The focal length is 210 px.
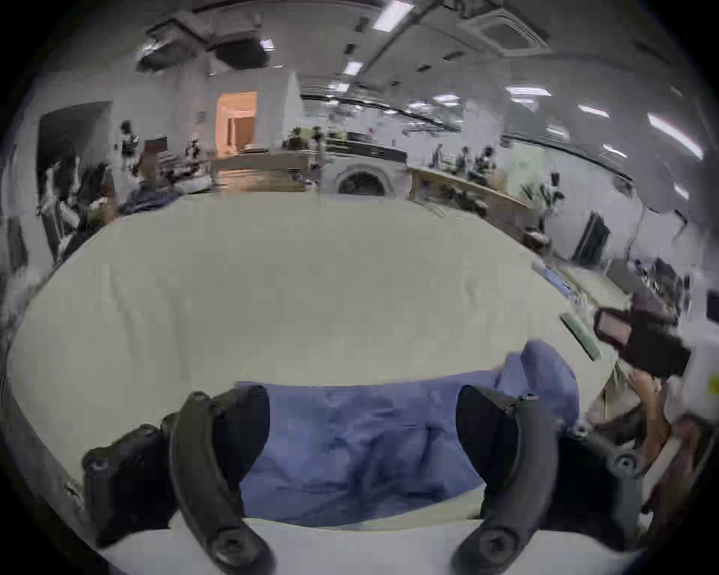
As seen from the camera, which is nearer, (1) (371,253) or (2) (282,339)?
(2) (282,339)

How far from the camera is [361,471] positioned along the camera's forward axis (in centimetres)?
14.9

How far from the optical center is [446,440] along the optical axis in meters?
0.18

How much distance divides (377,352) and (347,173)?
1.34 meters

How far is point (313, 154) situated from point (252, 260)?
47.15 inches

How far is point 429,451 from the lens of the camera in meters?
0.17

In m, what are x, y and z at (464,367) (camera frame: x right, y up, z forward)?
(0.156, -0.118, 0.281)

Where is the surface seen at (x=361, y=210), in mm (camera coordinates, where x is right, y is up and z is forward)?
(8, 303, 800)

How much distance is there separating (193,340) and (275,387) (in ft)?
0.45

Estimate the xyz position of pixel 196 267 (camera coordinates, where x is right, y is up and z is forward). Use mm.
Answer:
(-315, 41, 333)

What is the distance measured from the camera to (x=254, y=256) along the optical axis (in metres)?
0.40

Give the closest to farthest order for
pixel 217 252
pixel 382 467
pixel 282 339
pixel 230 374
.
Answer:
pixel 382 467, pixel 230 374, pixel 282 339, pixel 217 252

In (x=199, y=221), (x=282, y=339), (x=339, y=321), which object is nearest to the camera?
(x=282, y=339)

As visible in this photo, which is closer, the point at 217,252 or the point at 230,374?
the point at 230,374

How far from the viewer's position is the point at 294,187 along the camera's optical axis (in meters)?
1.57

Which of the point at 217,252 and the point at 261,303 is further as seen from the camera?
the point at 217,252

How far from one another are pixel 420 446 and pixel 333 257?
385mm

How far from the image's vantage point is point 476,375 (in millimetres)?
271

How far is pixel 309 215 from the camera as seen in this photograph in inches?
25.89

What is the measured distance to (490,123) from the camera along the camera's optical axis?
4393 mm

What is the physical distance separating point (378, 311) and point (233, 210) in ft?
1.90

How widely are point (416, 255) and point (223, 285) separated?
45.8 cm

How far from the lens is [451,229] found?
0.87m
